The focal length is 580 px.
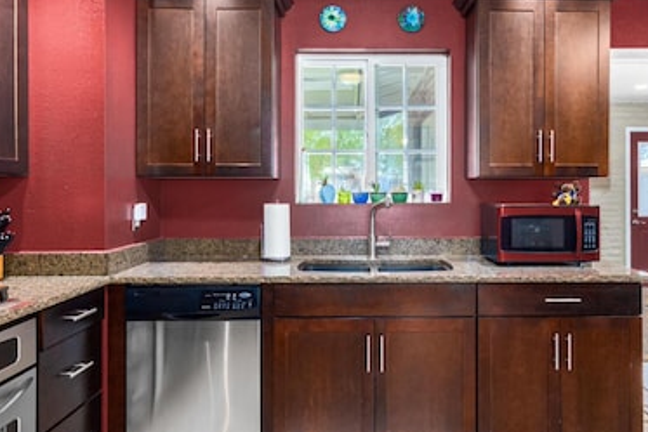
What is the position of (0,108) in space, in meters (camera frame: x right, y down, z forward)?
(-1.35, -0.46, 2.51)

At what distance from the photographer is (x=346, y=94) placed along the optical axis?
11.5 ft

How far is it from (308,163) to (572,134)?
1533 millimetres

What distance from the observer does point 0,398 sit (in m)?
2.00

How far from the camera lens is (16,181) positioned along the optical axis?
278 cm

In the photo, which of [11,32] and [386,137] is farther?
[386,137]

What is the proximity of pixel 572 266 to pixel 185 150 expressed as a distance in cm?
211

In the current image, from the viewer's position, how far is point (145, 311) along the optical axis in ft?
8.90

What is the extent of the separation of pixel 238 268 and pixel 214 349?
442 millimetres

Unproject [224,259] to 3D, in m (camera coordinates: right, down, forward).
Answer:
(-0.57, 0.25, 3.41)

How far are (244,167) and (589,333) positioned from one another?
190 cm

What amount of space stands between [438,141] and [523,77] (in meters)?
0.69

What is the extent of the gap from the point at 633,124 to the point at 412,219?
17.1ft

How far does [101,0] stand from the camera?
107 inches

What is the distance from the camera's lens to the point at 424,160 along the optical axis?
11.5 feet

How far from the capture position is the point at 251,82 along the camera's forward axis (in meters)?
3.03

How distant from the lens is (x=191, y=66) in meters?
3.04

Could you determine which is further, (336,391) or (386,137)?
(386,137)

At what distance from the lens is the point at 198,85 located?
9.99 feet

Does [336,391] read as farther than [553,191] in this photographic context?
No

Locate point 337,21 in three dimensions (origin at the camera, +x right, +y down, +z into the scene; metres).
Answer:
(0.09, -1.15, 3.35)
